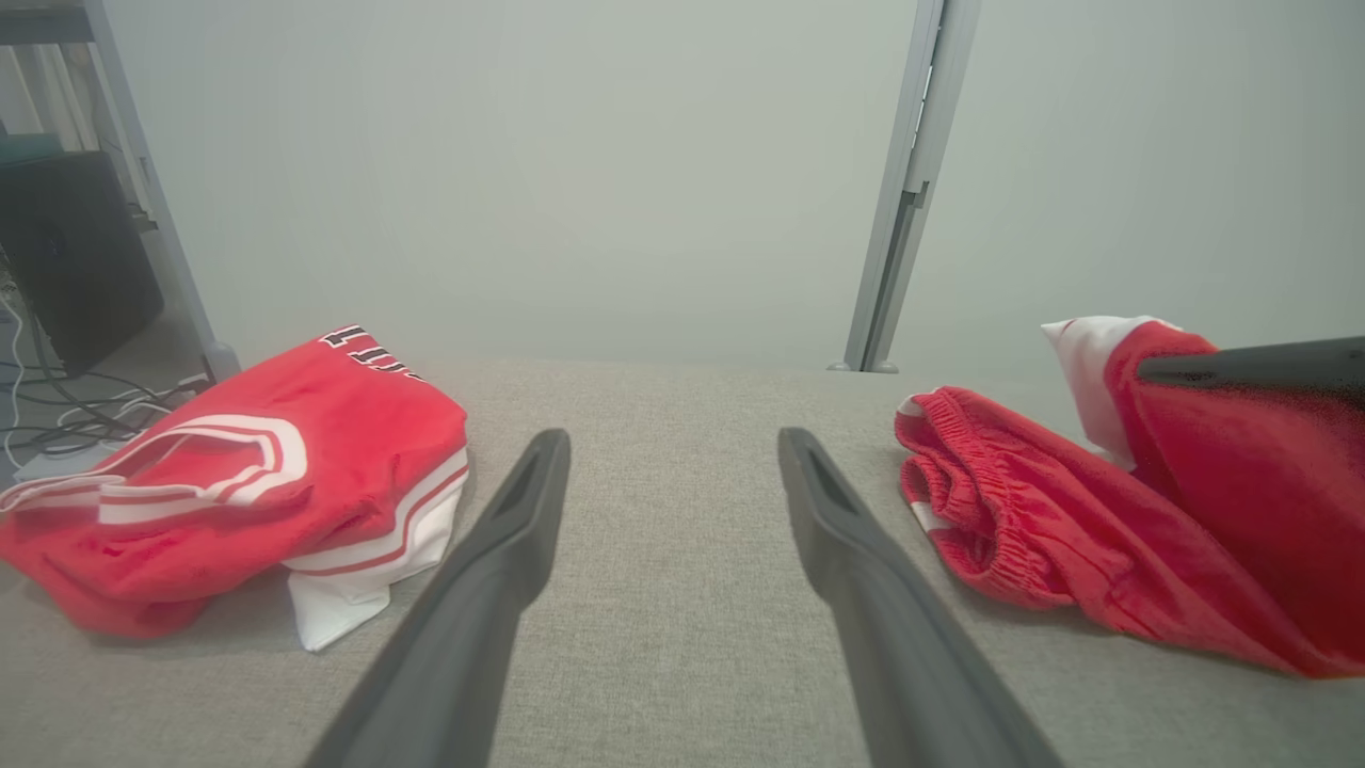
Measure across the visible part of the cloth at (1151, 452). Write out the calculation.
True size ≈ 13.2 cm
Edges: (1111, 627), (1180, 330)
Apparent size = sqrt((1180 - 1111)^2 + (627 - 330)^2) = 305 px
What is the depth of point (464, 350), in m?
0.791
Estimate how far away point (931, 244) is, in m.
0.735
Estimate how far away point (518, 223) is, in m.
0.704
